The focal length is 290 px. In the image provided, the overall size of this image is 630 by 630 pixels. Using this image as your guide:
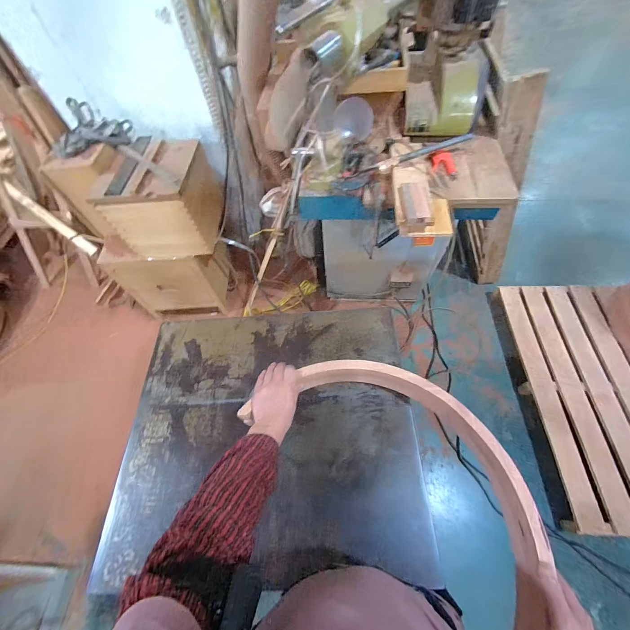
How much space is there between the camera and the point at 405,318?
1.628 metres

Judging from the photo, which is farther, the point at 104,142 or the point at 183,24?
the point at 104,142

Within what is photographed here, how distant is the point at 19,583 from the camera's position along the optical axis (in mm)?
1010

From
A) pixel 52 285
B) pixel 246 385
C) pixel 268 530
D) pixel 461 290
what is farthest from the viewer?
pixel 52 285

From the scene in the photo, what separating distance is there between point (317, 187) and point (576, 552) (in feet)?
5.641

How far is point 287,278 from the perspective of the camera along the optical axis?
1755 millimetres

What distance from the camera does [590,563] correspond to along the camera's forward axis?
44.39 inches

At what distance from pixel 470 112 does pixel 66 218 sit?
7.116 ft

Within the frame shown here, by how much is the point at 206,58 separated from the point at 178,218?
0.635m

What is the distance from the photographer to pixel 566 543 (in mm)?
1142

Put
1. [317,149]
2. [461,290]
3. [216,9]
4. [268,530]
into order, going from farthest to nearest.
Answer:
[461,290] > [216,9] > [317,149] > [268,530]

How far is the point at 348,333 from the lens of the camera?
0.744m

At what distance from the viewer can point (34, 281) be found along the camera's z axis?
1.976m

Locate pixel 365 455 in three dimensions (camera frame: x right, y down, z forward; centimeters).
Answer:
(10.5, 29.4, 60.2)

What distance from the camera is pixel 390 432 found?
0.622m

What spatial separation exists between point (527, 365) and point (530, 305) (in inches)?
14.13

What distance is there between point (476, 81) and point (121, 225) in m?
1.416

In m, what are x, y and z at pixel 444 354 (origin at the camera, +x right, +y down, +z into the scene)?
(0.701, 0.213, 1.558)

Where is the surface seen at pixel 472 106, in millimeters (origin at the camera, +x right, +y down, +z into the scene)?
(520, -686, 948)

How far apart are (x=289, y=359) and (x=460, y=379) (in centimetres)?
115.2

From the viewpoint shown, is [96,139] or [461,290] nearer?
[96,139]

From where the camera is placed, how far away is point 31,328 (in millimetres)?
1817
